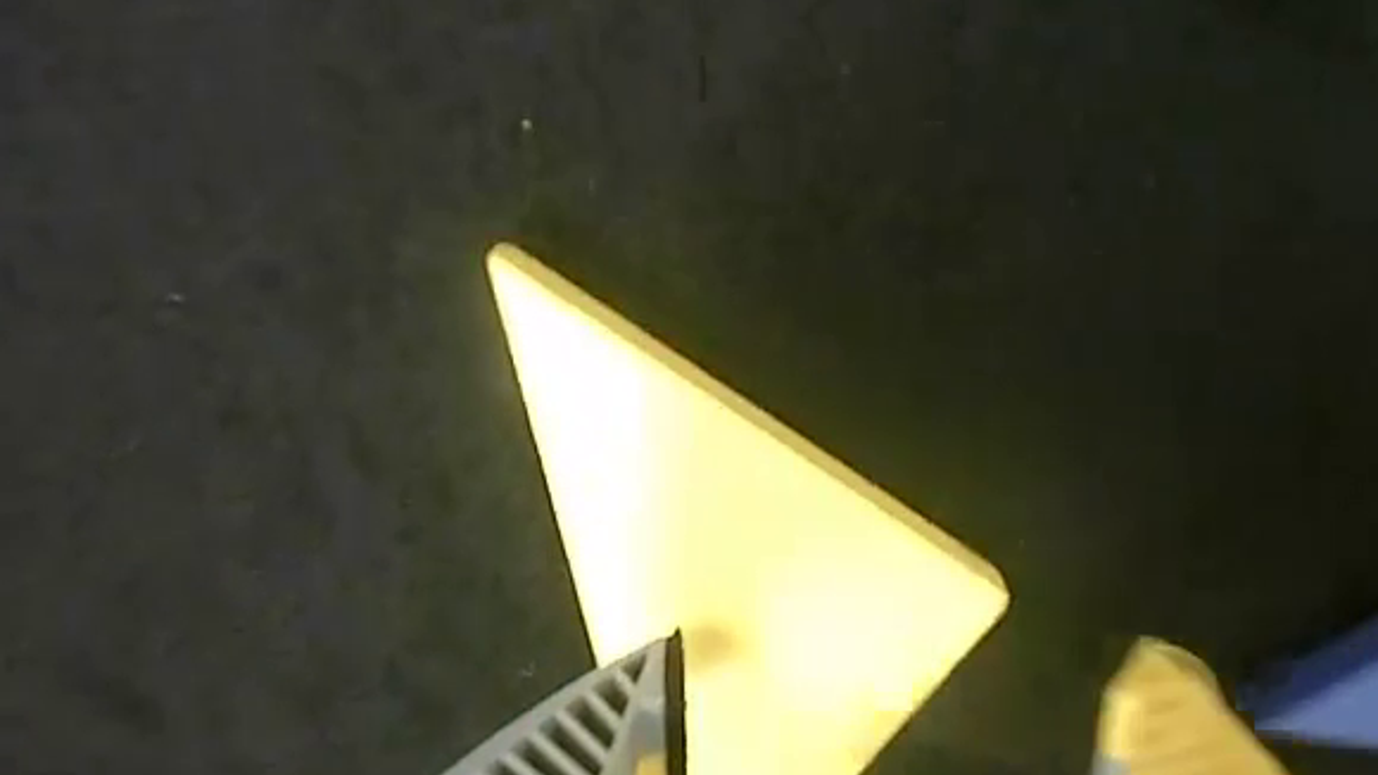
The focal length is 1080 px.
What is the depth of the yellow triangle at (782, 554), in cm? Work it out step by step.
True span ≈ 4.0 cm
Edge pixels: (583, 608), (915, 518)
Apparent span = sqrt((915 - 583)^2 + (608 - 518)^2) = 344 px
Depth = focal length * true span / apparent span = 1080 * 4.0 / 344 = 12.6 cm
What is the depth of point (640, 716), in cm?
11.1
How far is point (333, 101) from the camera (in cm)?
10.5
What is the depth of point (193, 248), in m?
0.11
